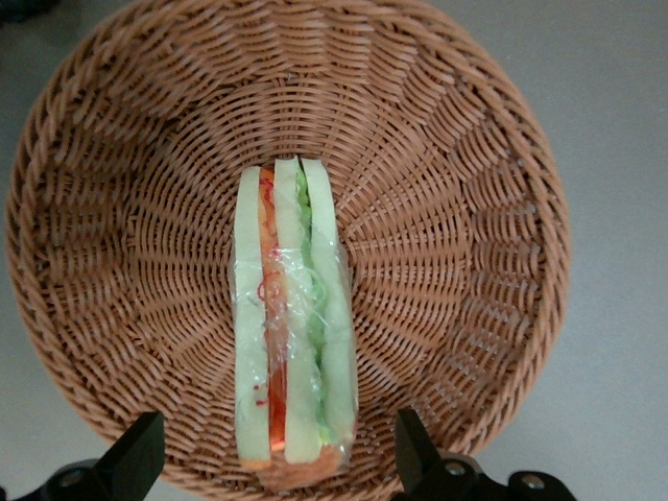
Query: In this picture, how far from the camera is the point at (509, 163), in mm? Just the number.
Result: 200
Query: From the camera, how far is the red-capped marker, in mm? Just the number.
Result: Not in this picture
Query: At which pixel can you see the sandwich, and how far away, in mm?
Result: (294, 318), 167 millimeters
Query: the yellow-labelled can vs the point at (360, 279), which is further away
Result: Yellow-labelled can not found
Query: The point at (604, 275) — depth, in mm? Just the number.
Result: 257
